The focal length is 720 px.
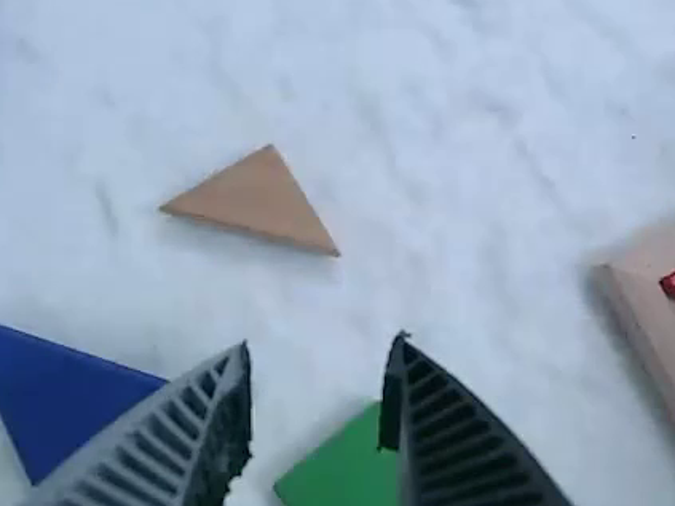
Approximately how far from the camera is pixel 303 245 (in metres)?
0.186

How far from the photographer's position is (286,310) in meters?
0.188

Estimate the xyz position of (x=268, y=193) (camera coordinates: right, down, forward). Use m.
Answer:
(-0.018, -0.015, 0.183)

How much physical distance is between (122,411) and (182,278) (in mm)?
36

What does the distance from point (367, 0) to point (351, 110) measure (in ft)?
0.104

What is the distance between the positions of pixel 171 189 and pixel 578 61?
115mm

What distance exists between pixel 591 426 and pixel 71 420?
0.130m

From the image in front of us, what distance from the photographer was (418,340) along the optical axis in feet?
0.619

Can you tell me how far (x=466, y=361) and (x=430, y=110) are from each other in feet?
0.221

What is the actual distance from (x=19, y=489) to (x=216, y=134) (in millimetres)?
103

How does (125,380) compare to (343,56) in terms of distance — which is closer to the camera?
(125,380)

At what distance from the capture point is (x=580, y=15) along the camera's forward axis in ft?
0.664

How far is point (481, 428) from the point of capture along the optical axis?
108mm

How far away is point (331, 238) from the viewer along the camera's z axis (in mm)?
184

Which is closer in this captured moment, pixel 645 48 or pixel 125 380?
pixel 125 380

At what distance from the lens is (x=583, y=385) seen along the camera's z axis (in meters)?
0.190

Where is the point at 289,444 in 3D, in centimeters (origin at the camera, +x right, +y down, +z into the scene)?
(-1.2, 4.9, 18.4)

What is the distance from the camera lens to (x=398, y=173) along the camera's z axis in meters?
0.194

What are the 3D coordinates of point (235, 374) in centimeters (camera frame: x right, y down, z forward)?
(-1.7, 2.0, 11.8)

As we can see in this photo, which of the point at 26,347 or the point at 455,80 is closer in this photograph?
the point at 26,347

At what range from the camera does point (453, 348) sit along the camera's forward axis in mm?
189
